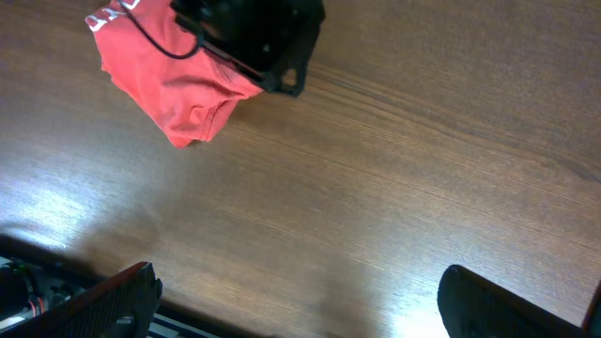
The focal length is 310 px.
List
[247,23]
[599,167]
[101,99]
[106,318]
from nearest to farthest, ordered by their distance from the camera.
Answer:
[106,318] < [247,23] < [599,167] < [101,99]

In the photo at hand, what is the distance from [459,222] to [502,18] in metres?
0.242

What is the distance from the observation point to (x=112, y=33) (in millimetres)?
332

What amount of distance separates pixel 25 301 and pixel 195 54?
0.387m

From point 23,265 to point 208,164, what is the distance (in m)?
0.280

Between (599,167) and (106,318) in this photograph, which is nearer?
(106,318)

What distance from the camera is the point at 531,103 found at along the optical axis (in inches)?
13.75

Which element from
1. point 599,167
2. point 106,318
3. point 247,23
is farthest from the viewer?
point 599,167

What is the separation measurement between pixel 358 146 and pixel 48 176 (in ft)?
1.387

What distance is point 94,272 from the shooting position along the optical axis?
0.417 meters

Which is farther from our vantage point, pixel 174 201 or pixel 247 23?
pixel 174 201

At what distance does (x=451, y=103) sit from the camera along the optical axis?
35.8 cm

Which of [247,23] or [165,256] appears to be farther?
[165,256]

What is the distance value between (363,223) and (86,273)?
0.384m

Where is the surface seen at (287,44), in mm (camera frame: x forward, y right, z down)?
(210, -7, -86)

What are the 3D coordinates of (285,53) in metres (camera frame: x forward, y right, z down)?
(0.210, -0.008, -0.079)

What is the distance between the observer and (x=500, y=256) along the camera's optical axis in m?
0.360

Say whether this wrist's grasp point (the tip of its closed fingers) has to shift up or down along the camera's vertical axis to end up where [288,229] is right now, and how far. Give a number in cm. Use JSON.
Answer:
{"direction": "down", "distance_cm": 4.2}

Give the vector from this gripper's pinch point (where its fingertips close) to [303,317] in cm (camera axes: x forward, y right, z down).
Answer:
(29.4, 0.8, 15.7)

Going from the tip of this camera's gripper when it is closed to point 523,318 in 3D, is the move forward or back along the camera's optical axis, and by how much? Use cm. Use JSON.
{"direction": "back", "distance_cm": 3.3}

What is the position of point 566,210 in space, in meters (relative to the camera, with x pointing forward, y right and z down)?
(0.350, 0.312, 0.049)

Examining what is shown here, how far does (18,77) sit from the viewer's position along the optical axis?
1.361 ft

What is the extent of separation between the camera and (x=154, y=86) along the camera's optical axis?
13.43 inches

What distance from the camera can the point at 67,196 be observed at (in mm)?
416

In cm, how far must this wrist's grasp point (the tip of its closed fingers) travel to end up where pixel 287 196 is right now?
28.9

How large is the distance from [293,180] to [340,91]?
124mm

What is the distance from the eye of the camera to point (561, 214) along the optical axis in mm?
351
